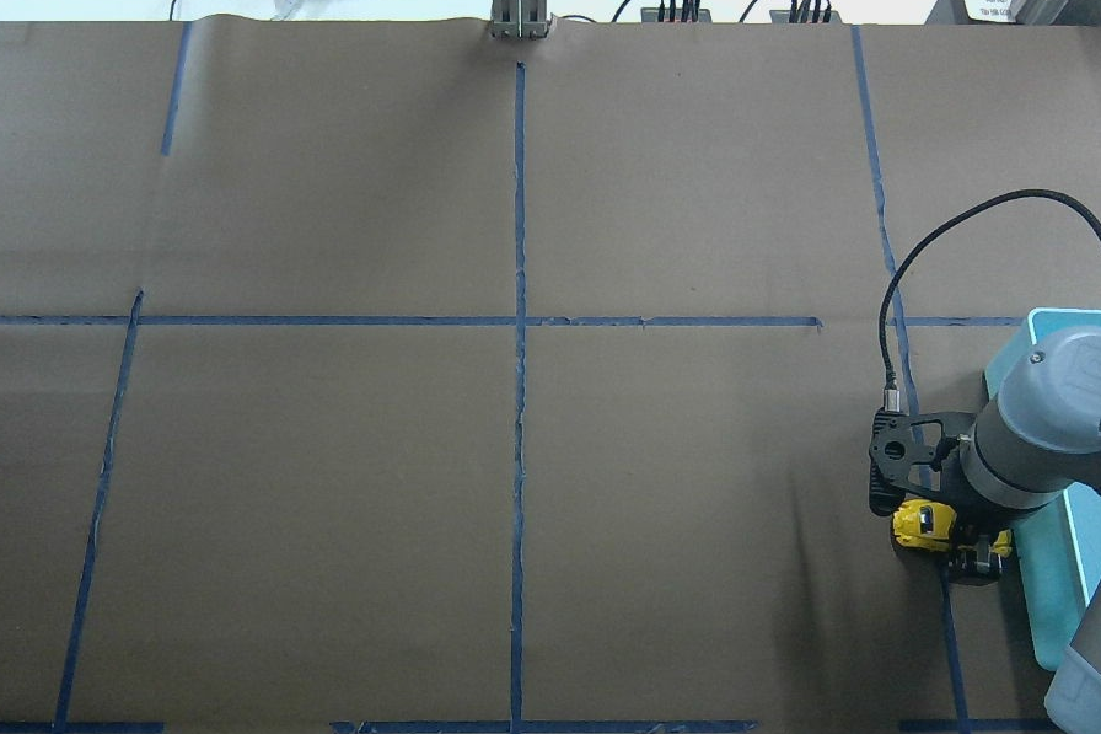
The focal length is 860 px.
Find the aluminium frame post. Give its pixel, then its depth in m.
(517, 9), 0.990 m
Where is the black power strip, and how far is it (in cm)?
(818, 9), 112.9 cm
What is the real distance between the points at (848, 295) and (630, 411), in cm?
26.9
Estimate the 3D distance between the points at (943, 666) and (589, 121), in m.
0.679
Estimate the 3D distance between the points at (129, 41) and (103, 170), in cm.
18.1
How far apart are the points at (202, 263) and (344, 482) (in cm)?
30.0
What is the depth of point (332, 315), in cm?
89.8
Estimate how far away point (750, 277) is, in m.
0.925
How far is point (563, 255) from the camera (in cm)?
93.3
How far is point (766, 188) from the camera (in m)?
0.960
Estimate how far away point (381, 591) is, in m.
0.797
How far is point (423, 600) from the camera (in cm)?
79.5
